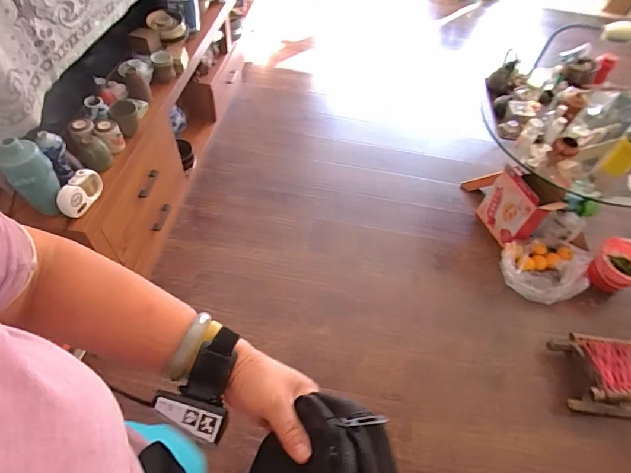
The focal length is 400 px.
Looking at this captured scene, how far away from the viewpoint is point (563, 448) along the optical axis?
124.5cm

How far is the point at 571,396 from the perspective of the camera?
4.399 ft

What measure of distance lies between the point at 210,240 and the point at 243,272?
0.191 m

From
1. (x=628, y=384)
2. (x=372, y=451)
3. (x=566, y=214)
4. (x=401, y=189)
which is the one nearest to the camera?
(x=372, y=451)

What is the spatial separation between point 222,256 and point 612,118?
2.075m

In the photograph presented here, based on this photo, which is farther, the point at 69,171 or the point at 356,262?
the point at 356,262

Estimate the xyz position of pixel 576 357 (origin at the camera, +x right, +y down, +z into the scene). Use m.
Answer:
(0.922, 0.427, 1.406)

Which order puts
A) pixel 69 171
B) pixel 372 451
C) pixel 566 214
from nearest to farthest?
pixel 372 451
pixel 69 171
pixel 566 214

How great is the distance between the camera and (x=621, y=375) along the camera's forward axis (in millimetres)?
1271

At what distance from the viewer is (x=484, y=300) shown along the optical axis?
1519 millimetres

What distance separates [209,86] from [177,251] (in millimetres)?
688

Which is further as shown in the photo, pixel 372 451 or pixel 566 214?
pixel 566 214

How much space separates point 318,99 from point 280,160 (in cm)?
43.0

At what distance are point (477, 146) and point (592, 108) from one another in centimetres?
62.3

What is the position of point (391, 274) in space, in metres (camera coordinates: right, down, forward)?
(0.295, 0.146, 1.539)

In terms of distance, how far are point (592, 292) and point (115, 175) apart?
176.6 cm

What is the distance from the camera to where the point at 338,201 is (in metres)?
1.721

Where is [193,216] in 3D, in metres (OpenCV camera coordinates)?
(-0.491, -0.082, 1.599)

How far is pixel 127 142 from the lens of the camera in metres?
1.172

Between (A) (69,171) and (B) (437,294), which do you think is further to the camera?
(B) (437,294)

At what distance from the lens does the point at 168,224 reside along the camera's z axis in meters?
1.473

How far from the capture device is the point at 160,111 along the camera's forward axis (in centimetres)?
129.2

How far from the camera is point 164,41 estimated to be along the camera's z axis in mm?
1320
